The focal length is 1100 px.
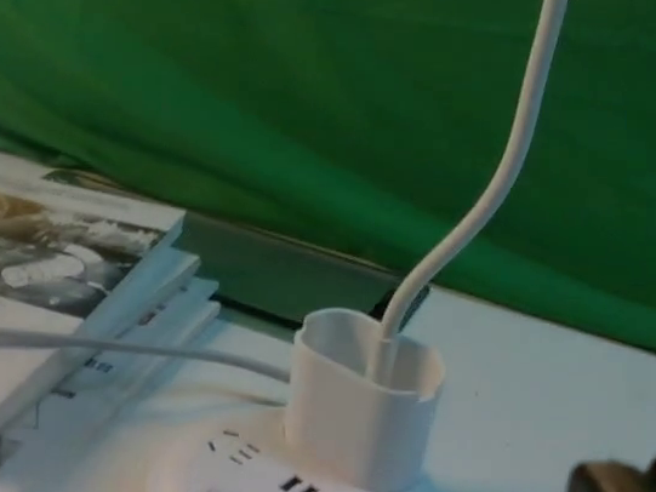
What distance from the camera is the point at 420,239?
712 millimetres

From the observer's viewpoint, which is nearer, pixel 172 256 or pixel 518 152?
pixel 518 152

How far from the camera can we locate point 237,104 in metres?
0.738

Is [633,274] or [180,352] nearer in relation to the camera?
[180,352]

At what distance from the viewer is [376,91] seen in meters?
0.695

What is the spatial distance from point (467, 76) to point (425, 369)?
24.2 cm

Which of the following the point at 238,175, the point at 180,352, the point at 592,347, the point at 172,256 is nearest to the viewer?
the point at 180,352

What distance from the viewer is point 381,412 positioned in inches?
18.36

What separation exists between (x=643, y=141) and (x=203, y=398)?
0.286 m

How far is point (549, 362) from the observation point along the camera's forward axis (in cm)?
65.9

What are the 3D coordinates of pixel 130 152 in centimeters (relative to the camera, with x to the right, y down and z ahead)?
(-14.1, -6.7, 77.5)

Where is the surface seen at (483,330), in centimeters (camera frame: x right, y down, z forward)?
(9.4, 5.1, 68.1)

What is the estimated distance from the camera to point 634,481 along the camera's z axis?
115mm

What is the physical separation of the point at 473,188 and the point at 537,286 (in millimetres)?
72

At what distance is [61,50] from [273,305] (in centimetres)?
25.8

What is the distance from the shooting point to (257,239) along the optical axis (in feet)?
2.421

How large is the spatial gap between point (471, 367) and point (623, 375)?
90mm

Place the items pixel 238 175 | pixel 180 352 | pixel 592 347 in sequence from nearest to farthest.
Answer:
pixel 180 352
pixel 592 347
pixel 238 175

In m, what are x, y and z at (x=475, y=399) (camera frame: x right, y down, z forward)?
(0.081, 0.084, 0.616)

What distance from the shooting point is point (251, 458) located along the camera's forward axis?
0.493 metres

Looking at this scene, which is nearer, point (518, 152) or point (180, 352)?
point (518, 152)

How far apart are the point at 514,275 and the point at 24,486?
0.338 metres

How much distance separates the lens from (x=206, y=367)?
1.975 ft
